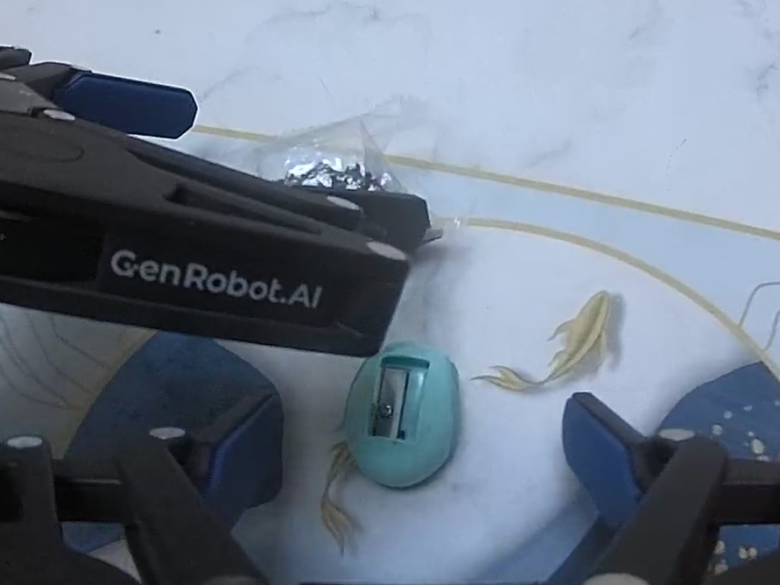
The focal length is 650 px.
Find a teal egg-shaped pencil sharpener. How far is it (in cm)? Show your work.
Location: (404, 396)
Endpoints: (397, 487), (405, 342)
Span in pixels = sqrt((405 - 397)^2 + (487 - 342)^2) = 145 px
True span: about 3.9 cm
Depth = focal length * true span / span in pixels = 650 * 3.9 / 145 = 17.5 cm
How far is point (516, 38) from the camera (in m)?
0.288
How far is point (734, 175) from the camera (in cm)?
23.6
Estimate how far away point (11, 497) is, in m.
0.069
